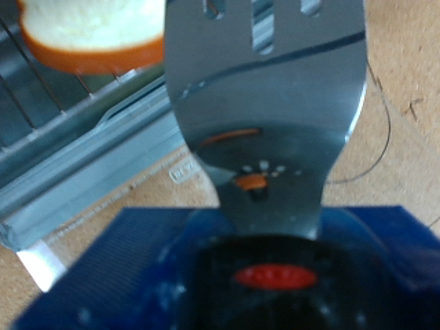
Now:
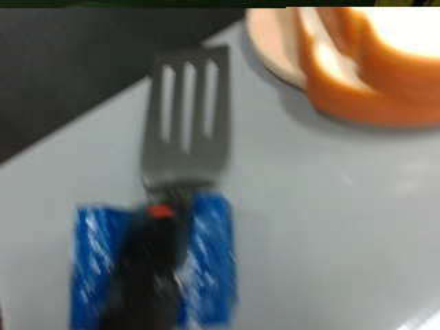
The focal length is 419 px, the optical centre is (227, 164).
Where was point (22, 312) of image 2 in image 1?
out of view
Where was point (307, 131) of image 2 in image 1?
out of view
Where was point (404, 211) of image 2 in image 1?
out of view
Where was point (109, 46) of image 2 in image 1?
out of view
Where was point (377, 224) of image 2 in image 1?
out of view
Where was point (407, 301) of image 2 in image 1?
out of view
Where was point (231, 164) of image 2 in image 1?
out of view
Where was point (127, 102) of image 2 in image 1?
out of view
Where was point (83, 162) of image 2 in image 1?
out of view
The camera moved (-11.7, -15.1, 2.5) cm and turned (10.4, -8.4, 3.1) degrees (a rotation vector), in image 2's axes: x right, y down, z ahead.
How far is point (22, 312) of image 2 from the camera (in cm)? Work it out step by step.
Same point in image 1: out of view, so can't triangulate
Estimated depth ~ 17.6 cm
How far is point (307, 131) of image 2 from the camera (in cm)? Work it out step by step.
Same point in image 1: out of view, so can't triangulate
Estimated depth ~ 19.7 cm
